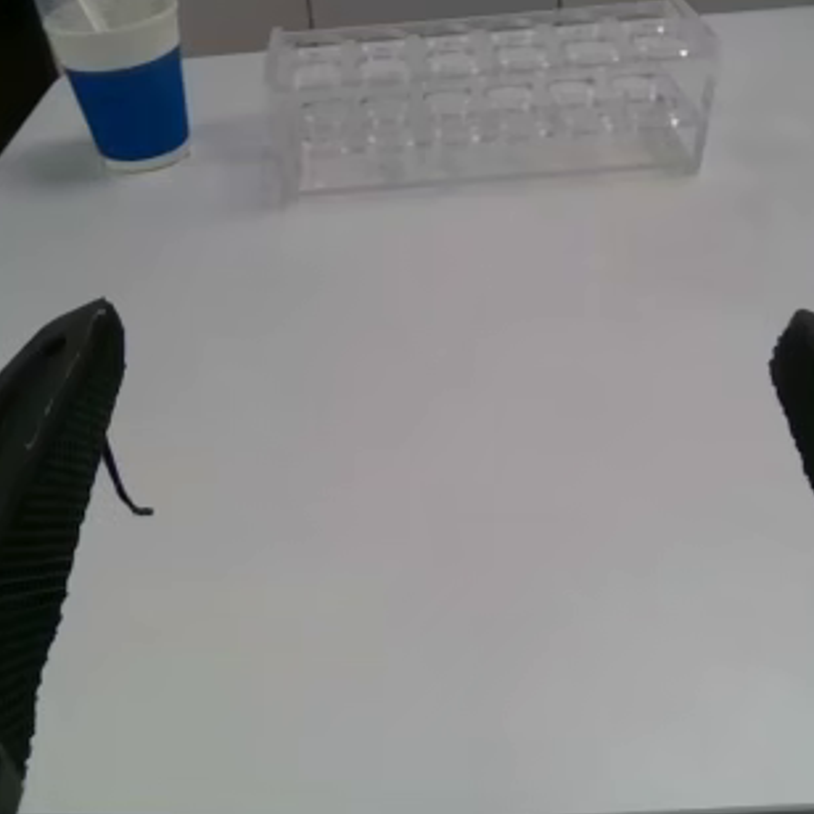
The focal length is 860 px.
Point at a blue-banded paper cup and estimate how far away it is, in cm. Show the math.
Location: (122, 62)
Endpoints: (114, 28), (145, 168)
Apparent span = sqrt((145 - 114)**2 + (168 - 28)**2) = 143 px
True span ~ 8.5 cm
Depth = focal length * true span / apparent span = 860 * 8.5 / 143 = 51.1 cm
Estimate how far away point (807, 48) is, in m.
0.598
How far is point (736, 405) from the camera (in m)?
0.341
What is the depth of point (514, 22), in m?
0.504
